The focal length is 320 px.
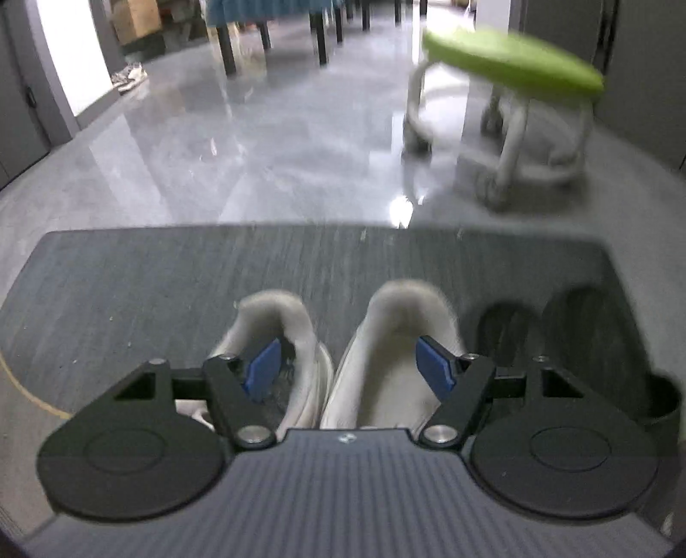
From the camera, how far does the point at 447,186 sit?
404mm

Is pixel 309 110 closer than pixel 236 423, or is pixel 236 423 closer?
pixel 236 423

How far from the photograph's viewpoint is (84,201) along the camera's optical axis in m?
0.467

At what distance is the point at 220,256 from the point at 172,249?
78 millimetres

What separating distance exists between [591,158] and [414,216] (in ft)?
1.410

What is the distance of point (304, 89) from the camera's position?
25.39 inches

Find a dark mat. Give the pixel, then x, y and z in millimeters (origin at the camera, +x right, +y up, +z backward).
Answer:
(129, 279), at (-280, -8, -335)

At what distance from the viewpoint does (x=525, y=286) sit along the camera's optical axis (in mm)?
292

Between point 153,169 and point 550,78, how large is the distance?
634 mm

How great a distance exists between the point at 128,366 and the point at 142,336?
3.8cm

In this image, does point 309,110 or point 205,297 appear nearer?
point 205,297

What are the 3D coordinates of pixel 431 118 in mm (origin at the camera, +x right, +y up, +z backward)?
(148, 283, -522)

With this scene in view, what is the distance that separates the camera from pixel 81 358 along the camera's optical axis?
0.266m

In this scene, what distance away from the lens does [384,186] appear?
1.346ft

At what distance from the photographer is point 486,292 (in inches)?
11.48

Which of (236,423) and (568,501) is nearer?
(568,501)

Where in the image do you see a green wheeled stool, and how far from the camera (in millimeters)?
(510, 60), 231 millimeters

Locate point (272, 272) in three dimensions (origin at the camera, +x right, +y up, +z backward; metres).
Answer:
(-0.081, 0.002, -0.329)

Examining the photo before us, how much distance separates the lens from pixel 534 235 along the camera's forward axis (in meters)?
0.336
